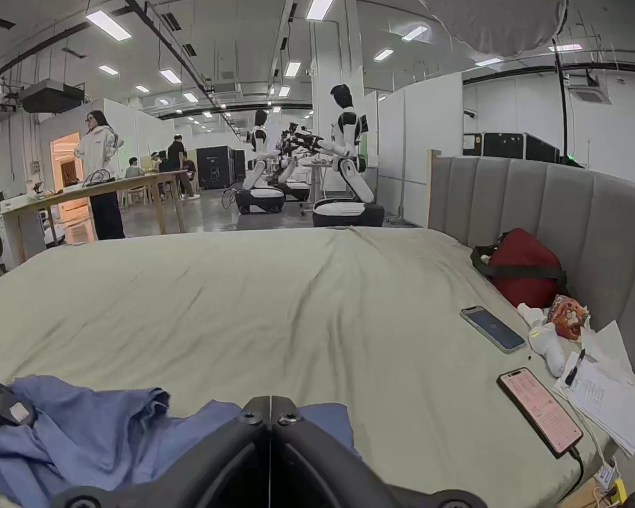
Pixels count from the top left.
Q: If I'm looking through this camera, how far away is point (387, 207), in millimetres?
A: Approximately 3851 millimetres.
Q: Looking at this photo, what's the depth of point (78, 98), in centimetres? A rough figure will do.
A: I'd say 428 centimetres.
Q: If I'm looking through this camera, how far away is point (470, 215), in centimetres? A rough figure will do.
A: Roughly 93 centimetres from the viewpoint.
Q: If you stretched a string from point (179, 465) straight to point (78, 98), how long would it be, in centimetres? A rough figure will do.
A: I'd say 831 centimetres.
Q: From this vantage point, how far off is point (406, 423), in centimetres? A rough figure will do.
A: Roughly 27 centimetres.
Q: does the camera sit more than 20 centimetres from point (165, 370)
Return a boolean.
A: True
